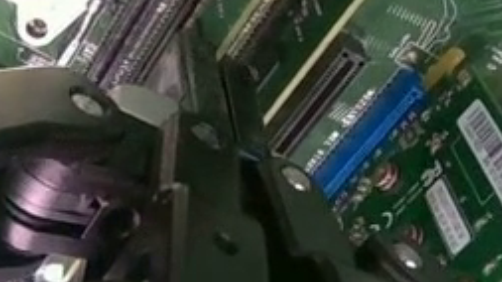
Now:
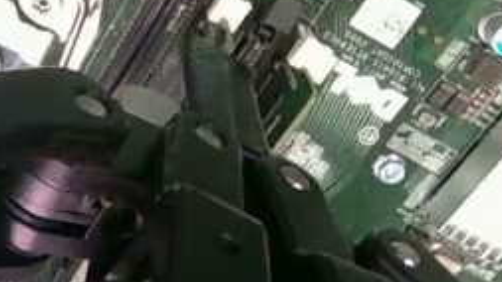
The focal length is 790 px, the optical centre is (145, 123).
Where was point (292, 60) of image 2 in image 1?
out of view
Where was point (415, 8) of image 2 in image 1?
out of view
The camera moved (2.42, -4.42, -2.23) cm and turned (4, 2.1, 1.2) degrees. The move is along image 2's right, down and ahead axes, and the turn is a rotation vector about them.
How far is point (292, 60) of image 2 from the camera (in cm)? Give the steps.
Match in image 1: out of view, so can't triangulate
Estimated depth ≈ 16.7 cm
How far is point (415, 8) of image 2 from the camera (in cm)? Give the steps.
Match in image 1: out of view, so can't triangulate
Estimated depth ≈ 18.2 cm
